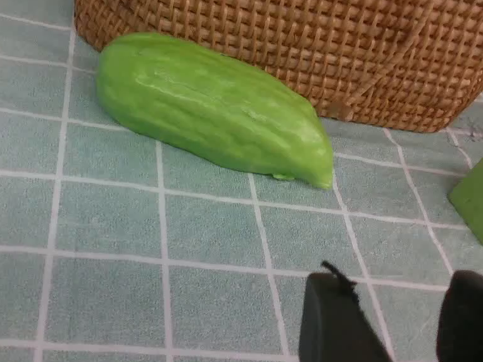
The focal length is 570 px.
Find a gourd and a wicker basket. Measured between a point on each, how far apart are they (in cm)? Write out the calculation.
Gourd: pixel (211, 106), depth: about 27.5 cm
Wicker basket: pixel (302, 18), depth: about 27.9 cm
Difference in the image plane: about 6.2 cm
Depth difference = 27.9 - 27.5 = 0.4 cm
Straight-line distance = sqrt(difference in the image plane^2 + depth difference^2) = sqrt(6.2^2 + 0.4^2) = 6.2 cm
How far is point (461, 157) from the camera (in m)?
0.378
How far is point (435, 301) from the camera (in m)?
0.283
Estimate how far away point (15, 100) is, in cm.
30.4
